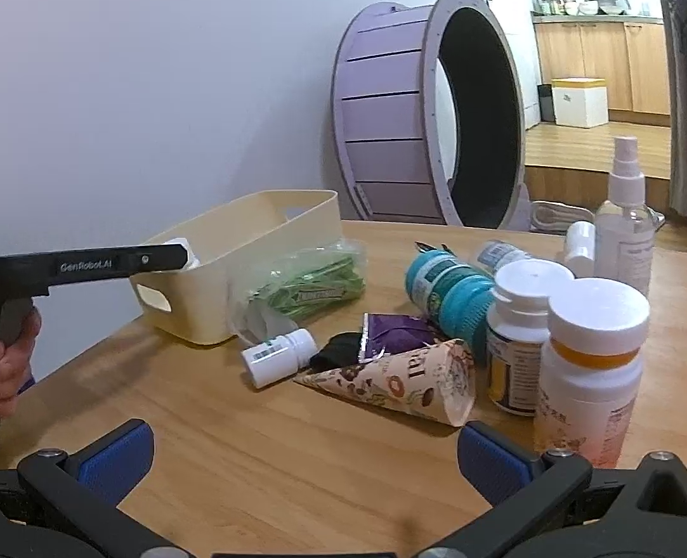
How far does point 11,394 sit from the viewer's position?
0.236 meters

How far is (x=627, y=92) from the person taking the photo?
8.872 feet

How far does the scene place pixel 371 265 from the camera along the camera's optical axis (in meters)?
0.461

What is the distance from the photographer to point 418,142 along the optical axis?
108.0 centimetres

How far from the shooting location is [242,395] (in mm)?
303

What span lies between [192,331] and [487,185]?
1.519m

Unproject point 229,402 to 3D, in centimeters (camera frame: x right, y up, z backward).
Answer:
(-7.5, -8.2, -30.0)

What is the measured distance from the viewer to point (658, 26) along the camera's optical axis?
7.643 feet

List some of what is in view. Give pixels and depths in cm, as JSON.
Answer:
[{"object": "cone-shaped packet", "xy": [406, 382], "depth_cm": 24.3}, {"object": "green bag", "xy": [311, 283], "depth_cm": 36.4}, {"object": "spray bottle", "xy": [623, 220], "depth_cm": 23.3}, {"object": "teal bottle", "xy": [451, 290], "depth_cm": 30.0}, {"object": "tabletop", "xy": [292, 461], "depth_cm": 24.3}, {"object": "small bottle", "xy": [280, 356], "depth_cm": 30.1}]

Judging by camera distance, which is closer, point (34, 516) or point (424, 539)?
point (34, 516)

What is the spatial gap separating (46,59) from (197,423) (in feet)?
2.682

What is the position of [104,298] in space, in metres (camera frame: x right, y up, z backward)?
(-0.493, -0.036, -0.897)

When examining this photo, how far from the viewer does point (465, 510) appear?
194 mm

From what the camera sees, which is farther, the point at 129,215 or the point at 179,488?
the point at 129,215

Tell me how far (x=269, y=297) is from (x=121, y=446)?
0.794 feet

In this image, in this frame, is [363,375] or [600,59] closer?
[363,375]

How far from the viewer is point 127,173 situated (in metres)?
0.898

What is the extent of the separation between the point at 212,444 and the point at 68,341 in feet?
2.448
